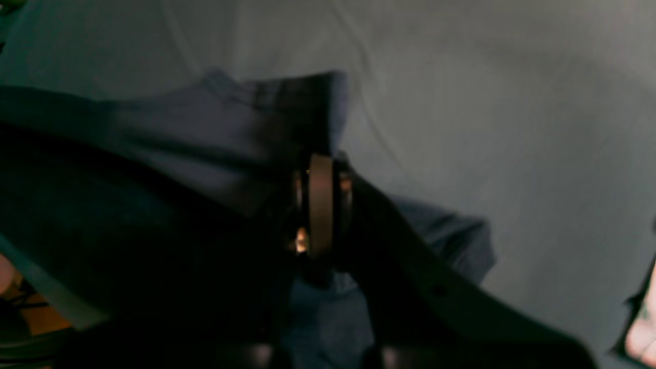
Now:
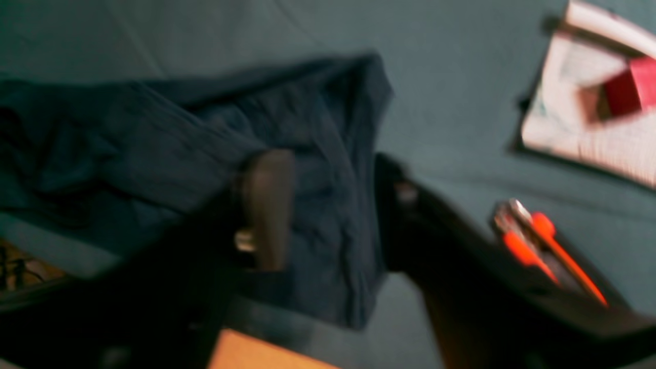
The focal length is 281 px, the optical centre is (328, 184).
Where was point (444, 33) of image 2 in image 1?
[551, 203]
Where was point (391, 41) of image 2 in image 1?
[492, 199]
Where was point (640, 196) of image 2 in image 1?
out of view
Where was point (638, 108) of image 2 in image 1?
out of view
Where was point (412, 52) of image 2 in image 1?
[514, 216]
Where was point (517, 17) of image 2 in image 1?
[635, 204]
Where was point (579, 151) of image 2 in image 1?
out of view
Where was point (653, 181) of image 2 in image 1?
out of view
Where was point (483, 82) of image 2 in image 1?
[591, 266]
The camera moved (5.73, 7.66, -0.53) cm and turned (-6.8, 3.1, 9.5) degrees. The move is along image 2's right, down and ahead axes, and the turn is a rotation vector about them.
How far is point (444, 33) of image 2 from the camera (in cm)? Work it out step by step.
Match in image 1: (551, 203)
Lens distortion: small
With the camera's turn undone = (551, 203) rotated by (6.8, -3.1, -9.5) degrees = (526, 135)
Parallax in y = 135 - 33 = 102 px
Pixels from centre = 135 - 184 = -49 px
Depth = (focal length * move down - pixels from centre * move ahead) / parallax = (281 * 7.66 - (-49) * (-0.53)) / 102 = (2152.46 - 25.97) / 102 = 2126.49 / 102 = 20.8 cm
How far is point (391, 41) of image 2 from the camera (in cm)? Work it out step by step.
Match in image 1: (492, 199)
Lens distortion: small
With the camera's turn undone = (492, 199) rotated by (6.8, -3.1, -9.5) degrees = (471, 140)
Parallax in y = 140 - 41 = 99 px
Pixels from centre = 140 - 184 = -44 px
Depth = (focal length * move down - pixels from centre * move ahead) / parallax = (281 * 7.66 - (-44) * (-0.53)) / 99 = (2152.46 - 23.32) / 99 = 2129.14 / 99 = 21.5 cm
